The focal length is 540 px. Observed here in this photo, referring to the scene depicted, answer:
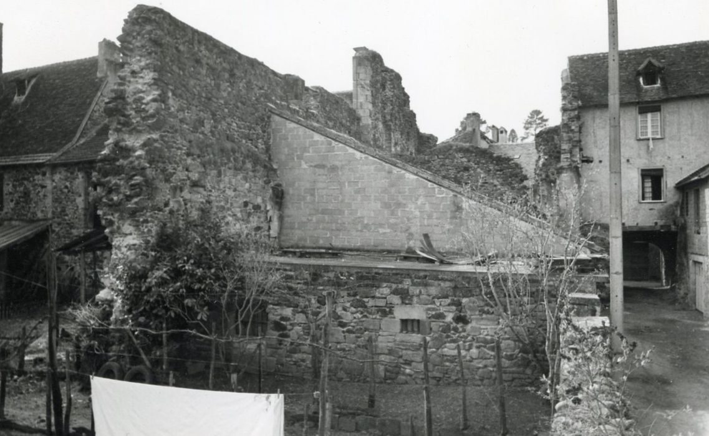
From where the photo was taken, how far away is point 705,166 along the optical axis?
1678 cm

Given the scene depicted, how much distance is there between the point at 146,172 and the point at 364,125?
12.8 meters

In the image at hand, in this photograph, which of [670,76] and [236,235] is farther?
[670,76]

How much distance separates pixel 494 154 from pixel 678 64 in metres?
8.35

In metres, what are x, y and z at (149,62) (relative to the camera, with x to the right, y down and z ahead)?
(-3.75, -2.85, 9.92)

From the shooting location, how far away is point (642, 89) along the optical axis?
2045 centimetres

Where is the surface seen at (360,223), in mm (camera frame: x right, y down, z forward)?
(128, 135, 12359)

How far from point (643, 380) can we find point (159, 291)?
8.58 m

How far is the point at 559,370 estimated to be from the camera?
8.23 meters

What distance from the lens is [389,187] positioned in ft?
39.4

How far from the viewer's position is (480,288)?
375 inches

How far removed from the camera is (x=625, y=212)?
66.8 feet

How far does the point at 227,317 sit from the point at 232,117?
15.3 feet

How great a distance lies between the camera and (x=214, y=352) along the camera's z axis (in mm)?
8367

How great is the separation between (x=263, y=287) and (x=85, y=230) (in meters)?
10.4

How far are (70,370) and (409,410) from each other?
20.7 ft

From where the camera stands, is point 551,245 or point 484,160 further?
point 484,160

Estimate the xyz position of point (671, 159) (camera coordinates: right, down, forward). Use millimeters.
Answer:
(11699, -2153, 19984)

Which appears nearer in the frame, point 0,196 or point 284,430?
point 284,430

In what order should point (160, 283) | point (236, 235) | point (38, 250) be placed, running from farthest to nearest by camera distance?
point (38, 250), point (236, 235), point (160, 283)

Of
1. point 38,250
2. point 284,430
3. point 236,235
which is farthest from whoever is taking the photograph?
point 38,250

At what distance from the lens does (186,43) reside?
10742 millimetres

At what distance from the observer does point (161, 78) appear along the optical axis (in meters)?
10.0
